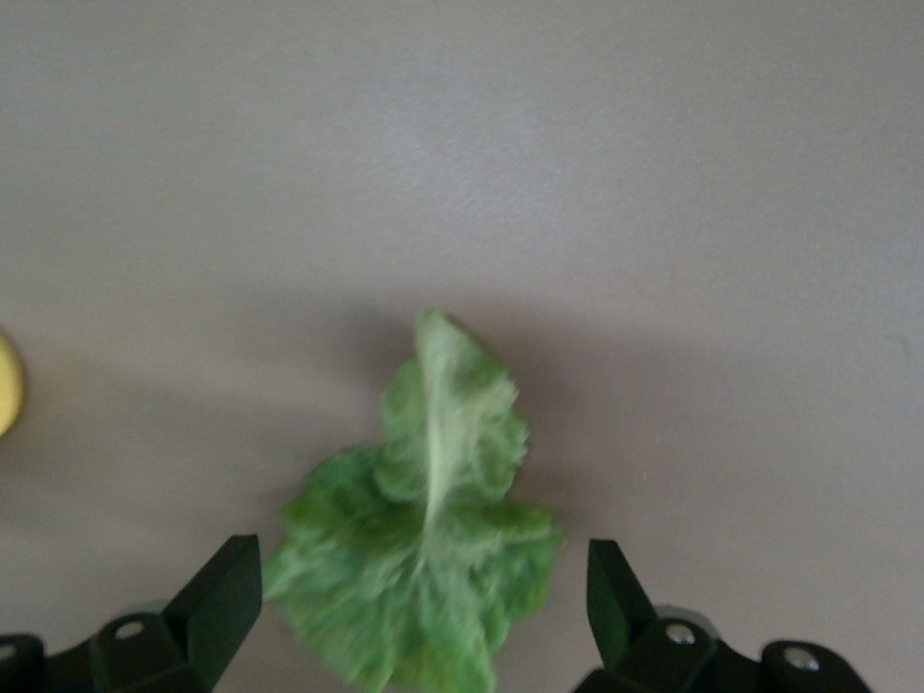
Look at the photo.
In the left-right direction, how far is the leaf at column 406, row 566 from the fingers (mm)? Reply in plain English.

Centering the tool tip on the leaf at column 406, row 566 calls for a sideways translation of 13 mm left.

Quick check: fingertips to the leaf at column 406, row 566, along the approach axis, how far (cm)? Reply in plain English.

Moving straight along its axis, the tool tip reaches the level of the leaf at column 406, row 566 after 6.2 cm.

